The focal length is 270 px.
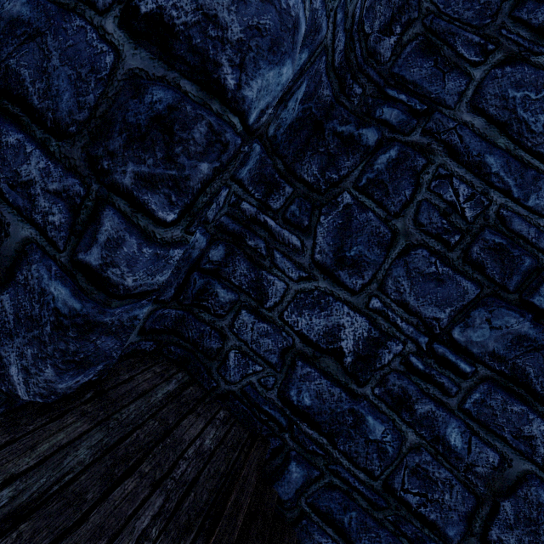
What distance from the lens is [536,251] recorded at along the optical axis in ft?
7.72

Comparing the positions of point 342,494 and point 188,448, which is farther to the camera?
point 342,494

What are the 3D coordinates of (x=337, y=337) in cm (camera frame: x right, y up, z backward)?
(66, -65, -271)

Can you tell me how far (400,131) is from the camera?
2592 mm

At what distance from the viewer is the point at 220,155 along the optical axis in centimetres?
142

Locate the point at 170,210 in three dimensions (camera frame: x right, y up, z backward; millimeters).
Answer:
(-525, 318, -1405)

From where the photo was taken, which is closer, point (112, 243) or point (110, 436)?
point (112, 243)

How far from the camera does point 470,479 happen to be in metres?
2.46

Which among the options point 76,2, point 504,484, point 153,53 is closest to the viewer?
point 153,53

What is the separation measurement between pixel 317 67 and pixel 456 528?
4196 mm

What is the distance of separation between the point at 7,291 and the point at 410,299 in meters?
2.98

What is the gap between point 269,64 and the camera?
130 centimetres

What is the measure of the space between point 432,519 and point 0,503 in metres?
3.26

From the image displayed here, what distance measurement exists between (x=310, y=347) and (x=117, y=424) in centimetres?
174

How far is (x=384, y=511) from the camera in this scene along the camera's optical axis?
261 cm

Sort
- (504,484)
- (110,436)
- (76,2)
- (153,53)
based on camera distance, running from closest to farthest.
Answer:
(153,53) < (76,2) < (110,436) < (504,484)

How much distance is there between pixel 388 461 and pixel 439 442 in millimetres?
508

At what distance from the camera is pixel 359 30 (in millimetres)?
2324

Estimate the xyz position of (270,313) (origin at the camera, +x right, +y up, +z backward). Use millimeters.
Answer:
(-13, -433, -2859)

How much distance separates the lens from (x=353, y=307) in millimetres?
2680

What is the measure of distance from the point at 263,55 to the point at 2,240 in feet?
5.67

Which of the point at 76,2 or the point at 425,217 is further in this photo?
the point at 425,217

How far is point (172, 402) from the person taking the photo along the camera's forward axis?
241cm
